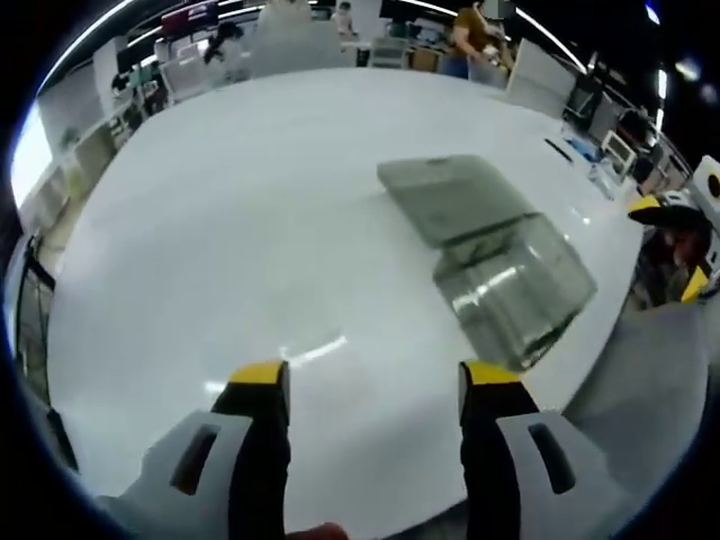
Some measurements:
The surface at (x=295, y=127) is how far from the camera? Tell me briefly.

Roughly 14.7 inches from the viewpoint.

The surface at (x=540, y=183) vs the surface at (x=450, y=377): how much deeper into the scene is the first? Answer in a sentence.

That's about 7.7 inches.

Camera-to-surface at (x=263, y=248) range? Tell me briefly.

Around 8.6 inches.

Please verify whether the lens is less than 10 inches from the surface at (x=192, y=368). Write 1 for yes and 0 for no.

1

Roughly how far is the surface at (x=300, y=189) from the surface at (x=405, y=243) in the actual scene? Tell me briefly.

Best guess: 5.5 inches.

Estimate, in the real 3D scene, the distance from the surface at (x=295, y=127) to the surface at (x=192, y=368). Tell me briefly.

Looks like 15.9 inches.

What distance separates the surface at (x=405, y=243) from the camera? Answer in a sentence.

The depth is 9.4 inches.

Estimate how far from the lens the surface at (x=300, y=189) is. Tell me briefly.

Around 10.7 inches.

